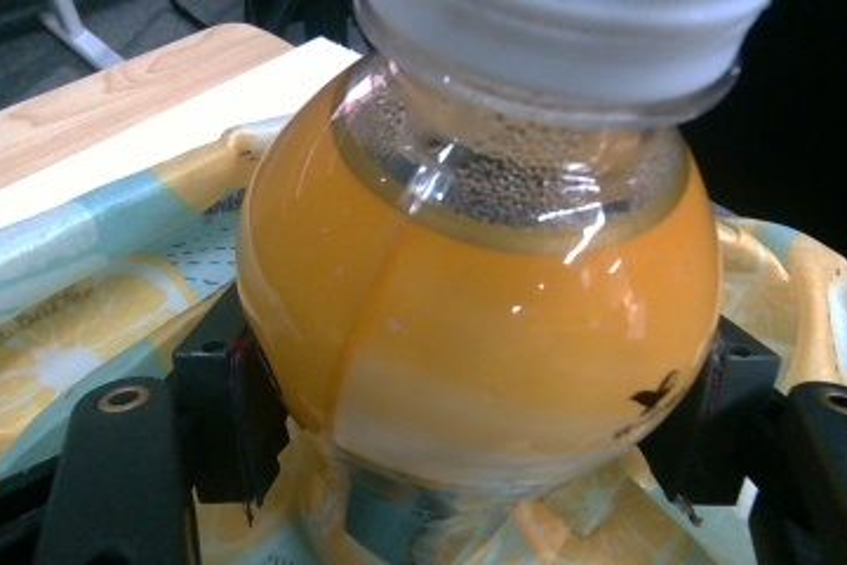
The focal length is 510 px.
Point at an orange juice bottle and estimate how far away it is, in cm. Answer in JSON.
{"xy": [476, 253], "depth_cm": 5.8}
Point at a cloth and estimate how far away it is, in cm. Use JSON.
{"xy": [55, 309], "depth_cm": 8.2}
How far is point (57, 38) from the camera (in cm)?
137.5
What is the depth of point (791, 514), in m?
0.066
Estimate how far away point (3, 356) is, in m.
0.083
